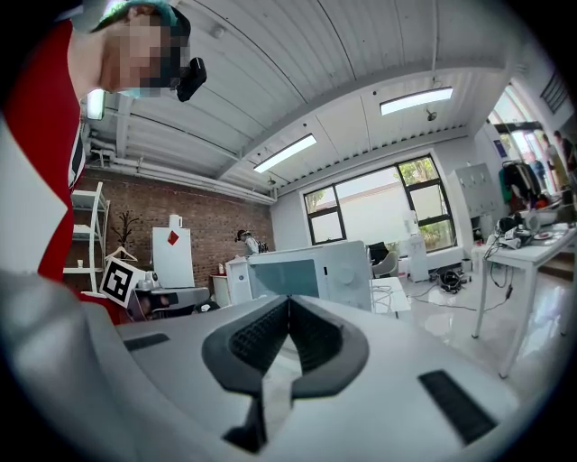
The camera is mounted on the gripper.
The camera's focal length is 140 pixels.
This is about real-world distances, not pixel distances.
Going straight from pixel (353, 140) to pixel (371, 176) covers 1.06 metres.
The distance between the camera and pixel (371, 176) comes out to 2.86 metres.
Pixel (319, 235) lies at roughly 3.54 metres from the camera.
